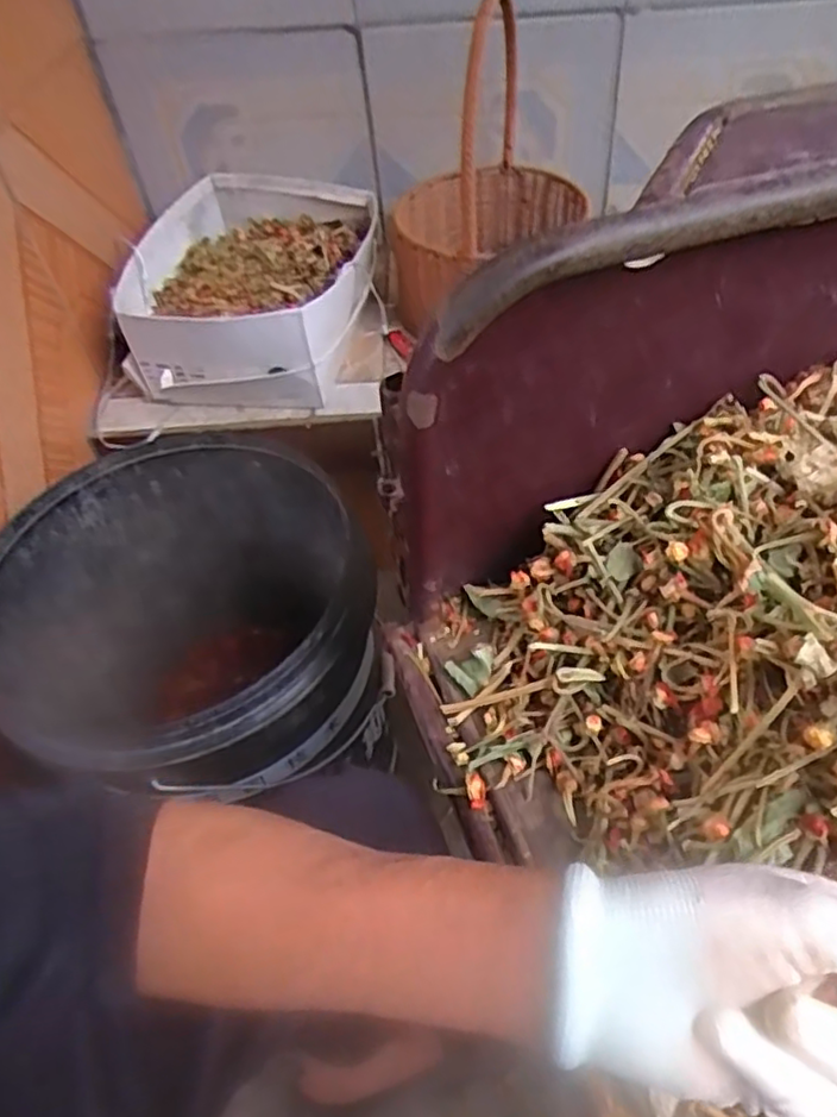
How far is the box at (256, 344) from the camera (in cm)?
81.9
